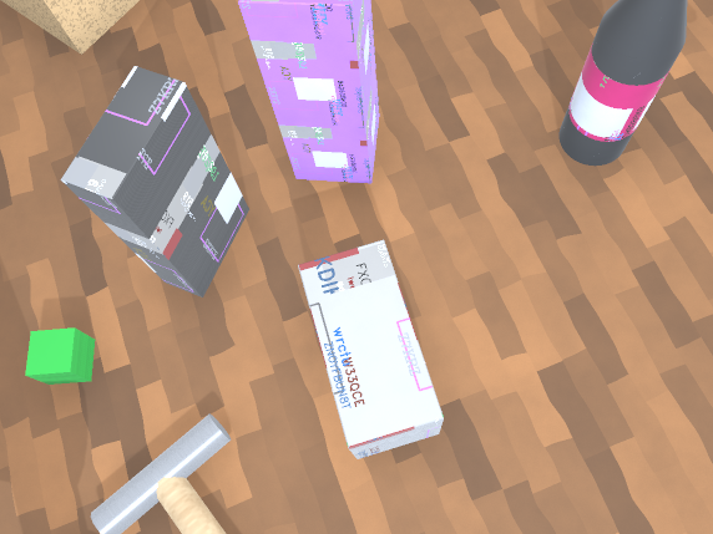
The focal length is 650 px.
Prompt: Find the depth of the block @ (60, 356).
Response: 514 mm or so.

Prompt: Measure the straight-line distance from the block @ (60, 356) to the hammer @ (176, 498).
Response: About 147 mm.

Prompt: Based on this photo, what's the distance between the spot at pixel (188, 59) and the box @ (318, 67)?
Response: About 268 mm apart.

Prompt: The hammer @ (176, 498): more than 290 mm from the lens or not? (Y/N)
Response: Y

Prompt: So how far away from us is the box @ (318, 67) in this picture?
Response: About 446 mm from the camera.

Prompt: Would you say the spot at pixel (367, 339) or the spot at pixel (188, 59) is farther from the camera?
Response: The spot at pixel (188, 59) sits farther back.

